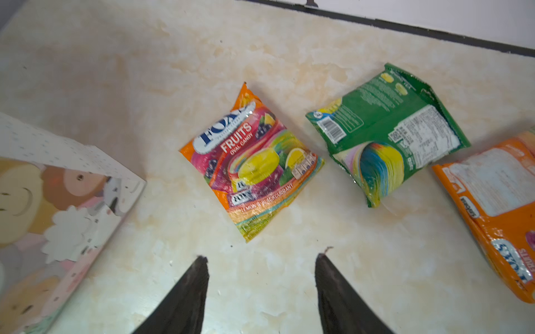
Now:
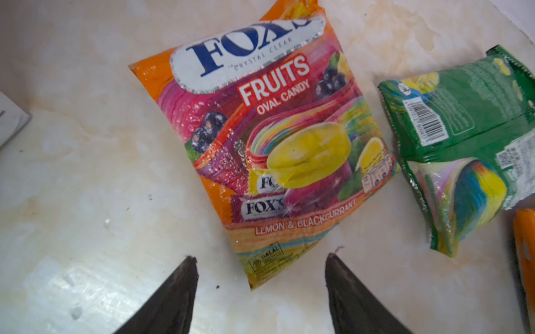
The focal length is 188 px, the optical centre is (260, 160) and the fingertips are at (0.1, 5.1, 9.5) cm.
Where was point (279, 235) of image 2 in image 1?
[253, 210]
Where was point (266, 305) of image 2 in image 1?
[259, 254]
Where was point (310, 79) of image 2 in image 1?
[252, 131]
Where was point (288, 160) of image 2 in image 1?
[248, 171]
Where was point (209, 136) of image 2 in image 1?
[212, 170]
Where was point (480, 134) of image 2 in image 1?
[370, 126]
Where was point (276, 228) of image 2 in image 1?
[251, 207]
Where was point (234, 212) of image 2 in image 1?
[229, 202]
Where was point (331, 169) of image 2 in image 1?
[270, 171]
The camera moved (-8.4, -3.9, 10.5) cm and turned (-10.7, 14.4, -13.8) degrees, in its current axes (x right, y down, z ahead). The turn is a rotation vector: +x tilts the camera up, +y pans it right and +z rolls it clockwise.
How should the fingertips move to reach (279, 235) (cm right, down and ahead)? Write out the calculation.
In image 1: (253, 210)
Lens distortion: small
Without the rotation = (253, 210) rotated by (10.7, -14.4, 13.8) degrees = (198, 167)
Disparity in x = 198 − 279 = -81 px
Pixels from centre = 198 − 260 = -62 px
Depth = (focal length × move right − pixels from centre × move ahead) / disparity = (188 × (-8.4) − (-62) × 10.5) / (-81) = (-1579.2 − (-651)) / (-81) = -928.2 / (-81) = 11.5 cm
Right of the camera ≈ 1.1 cm
Down from the camera ≈ 4.3 cm
From the fingertips = (right, down, depth) − fingertips = (1.1, 4.3, 11.5) − (0.1, 5.1, 9.5) = (1.0, -0.8, 2.0) cm
Between the fingers? no
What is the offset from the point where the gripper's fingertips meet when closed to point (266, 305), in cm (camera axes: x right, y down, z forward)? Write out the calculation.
In image 1: (259, 254)
Lens distortion: small
Without the rotation = (259, 254) rotated by (10.7, -14.4, 13.8) degrees = (195, 208)
Disparity in y = 208 − 305 = -97 px
Pixels from centre = 208 − 160 = 48 px
Depth = (focal length × move down − pixels from centre × move ahead) / disparity = (188 × (-3.9) − 48 × 10.5) / (-97) = (-733.2 − 504) / (-97) = -1237.2 / (-97) = 12.8 cm
Right of the camera ≈ 0.4 cm
Down from the camera ≈ 9.2 cm
From the fingertips = (right, down, depth) − fingertips = (0.4, 9.2, 12.8) − (0.1, 5.1, 9.5) = (0.3, 4.1, 3.3) cm
Between the fingers? no
